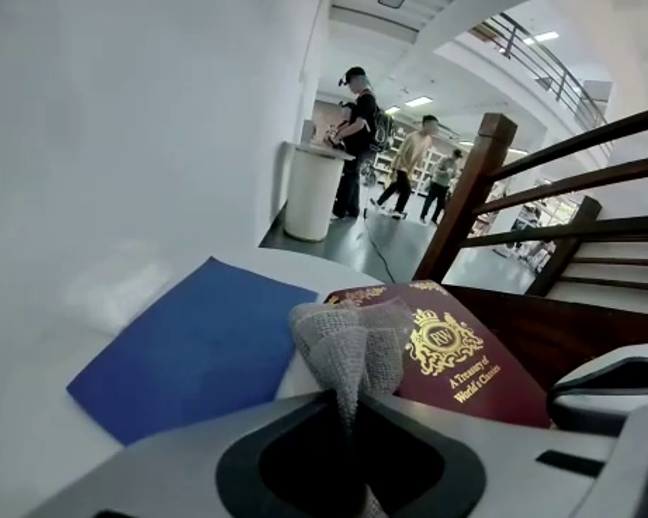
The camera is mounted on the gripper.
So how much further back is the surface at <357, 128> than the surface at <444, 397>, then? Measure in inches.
71.9 inches
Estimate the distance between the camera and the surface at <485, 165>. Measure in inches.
39.0 inches
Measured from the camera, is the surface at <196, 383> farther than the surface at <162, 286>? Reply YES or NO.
NO
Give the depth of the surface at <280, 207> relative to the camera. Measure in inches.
84.5 inches
